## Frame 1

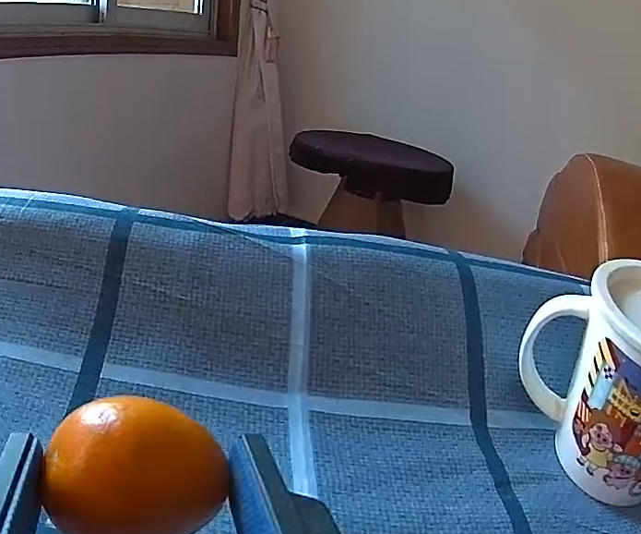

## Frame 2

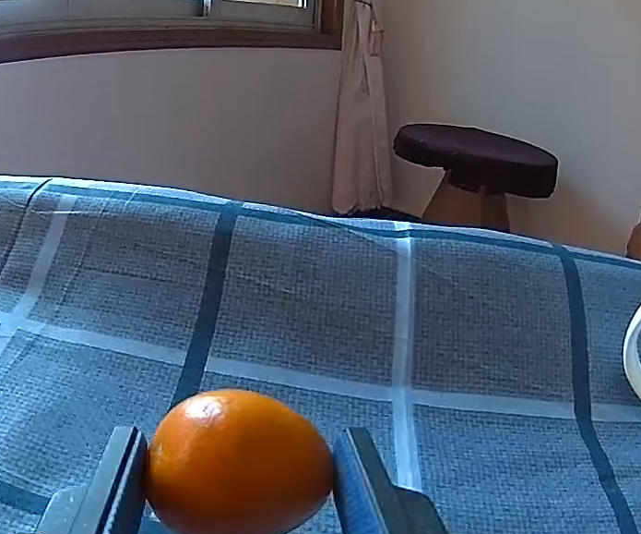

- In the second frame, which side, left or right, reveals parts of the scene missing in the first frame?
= left
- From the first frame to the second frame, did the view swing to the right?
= no
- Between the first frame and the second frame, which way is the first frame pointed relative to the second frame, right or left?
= right
